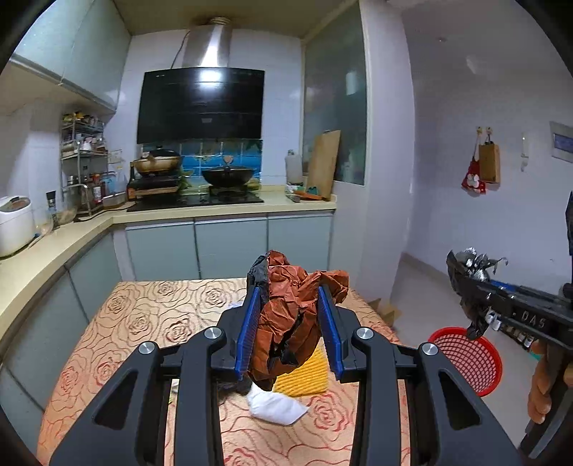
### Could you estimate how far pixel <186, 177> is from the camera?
139.4cm, roughly.

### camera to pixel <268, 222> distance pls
It's about 111.3cm away.

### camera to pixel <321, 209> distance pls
120.0cm from the camera.

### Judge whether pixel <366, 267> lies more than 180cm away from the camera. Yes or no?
No

